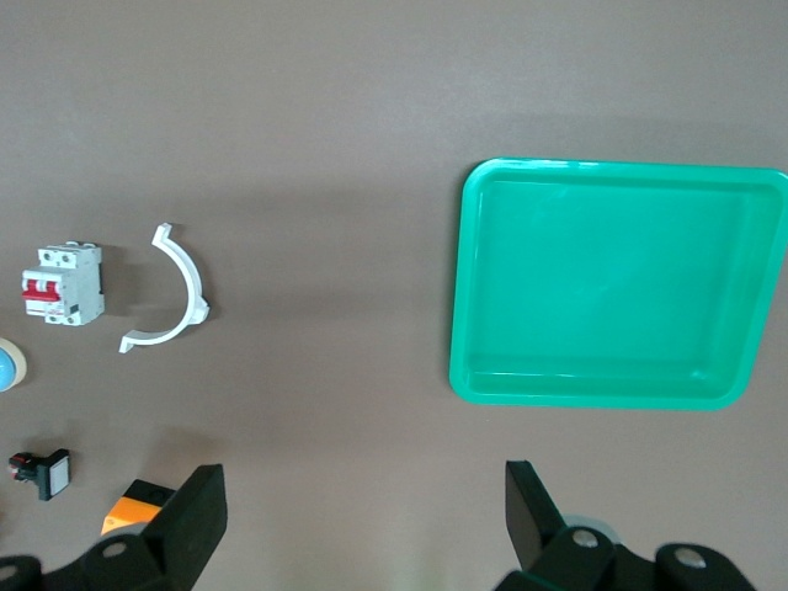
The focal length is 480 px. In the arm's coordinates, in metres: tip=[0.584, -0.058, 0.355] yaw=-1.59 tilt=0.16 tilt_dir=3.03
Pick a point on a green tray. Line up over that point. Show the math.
Green tray: pixel (617, 282)
Going straight down, the gripper lands at: (388, 261)
Offset right in the image ≈ 0.249 m
Offset up in the image ≈ -0.024 m
Image right, in the arm's axes = (cos(yaw), sin(yaw)) = (cos(-1.59), sin(-1.59)) = (-0.019, -1.000)
Image up, in the arm's axes = (-sin(yaw), cos(yaw)) = (1.000, -0.019)
Move = offset right × image right + offset up × image up = 0.249 × (-0.019, -1.000) + (-0.024) × (1.000, -0.019) = (-0.029, -0.249) m
New position = tip + move = (0.584, -0.058) + (-0.029, -0.249) = (0.555, -0.307) m
Length of the move = √((-0.029)² + (-0.249)²) = 0.251 m
Already lined up (within 0.02 m)? 0.251 ≥ 0.02, so no
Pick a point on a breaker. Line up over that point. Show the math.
Breaker: pixel (62, 289)
Going straight down, the gripper lands at: (388, 261)
Offset right in the image ≈ -0.309 m
Offset up in the image ≈ -0.011 m
Image right, in the arm's axes = (cos(yaw), sin(yaw)) = (cos(-1.59), sin(-1.59)) = (-0.019, -1.000)
Image up, in the arm's axes = (-sin(yaw), cos(yaw)) = (1.000, -0.019)
Move = offset right × image right + offset up × image up = -0.309 × (-0.019, -1.000) + (-0.011) × (1.000, -0.019) = (-0.005, 0.309) m
New position = tip + move = (0.584, -0.058) + (-0.005, 0.309) = (0.579, 0.251) m
Length of the move = √((-0.005)² + 0.309²) = 0.309 m
Already lined up (within 0.02 m)? 0.309 ≥ 0.02, so no
